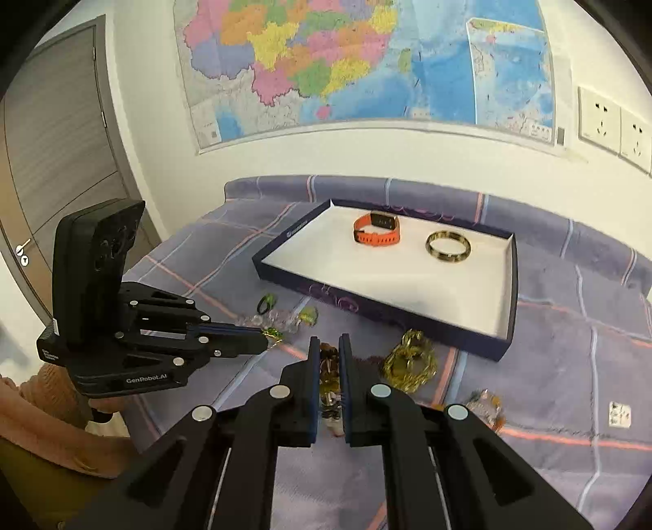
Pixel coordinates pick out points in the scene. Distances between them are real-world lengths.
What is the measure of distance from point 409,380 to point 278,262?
223mm

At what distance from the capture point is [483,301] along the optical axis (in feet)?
0.755

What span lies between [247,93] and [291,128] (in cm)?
16.4

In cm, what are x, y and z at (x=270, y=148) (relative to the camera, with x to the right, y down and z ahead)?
(-13.4, -31.9, 52.3)

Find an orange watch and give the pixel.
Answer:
[377, 230]

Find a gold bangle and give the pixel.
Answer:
(448, 247)

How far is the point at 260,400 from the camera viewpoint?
0.074 meters

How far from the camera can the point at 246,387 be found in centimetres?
20.4

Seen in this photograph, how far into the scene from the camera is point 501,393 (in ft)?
0.505

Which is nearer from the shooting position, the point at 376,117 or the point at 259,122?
the point at 376,117

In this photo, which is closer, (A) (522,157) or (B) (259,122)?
(A) (522,157)

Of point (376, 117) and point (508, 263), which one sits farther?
point (376, 117)

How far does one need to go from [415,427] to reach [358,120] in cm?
46.3

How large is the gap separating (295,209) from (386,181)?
180mm

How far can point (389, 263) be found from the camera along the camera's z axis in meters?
0.302

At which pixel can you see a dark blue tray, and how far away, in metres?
(379, 304), 0.219 metres

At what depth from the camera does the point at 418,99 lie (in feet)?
0.984

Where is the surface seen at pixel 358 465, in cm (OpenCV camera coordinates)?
(2.2, 12.9, 14.1)

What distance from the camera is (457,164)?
338 millimetres

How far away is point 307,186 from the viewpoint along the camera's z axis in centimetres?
50.4
